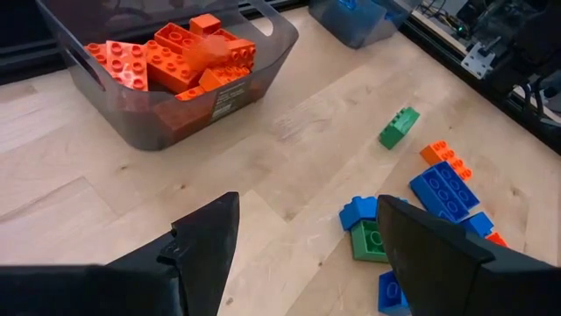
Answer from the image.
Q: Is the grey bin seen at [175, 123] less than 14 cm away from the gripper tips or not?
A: Nope
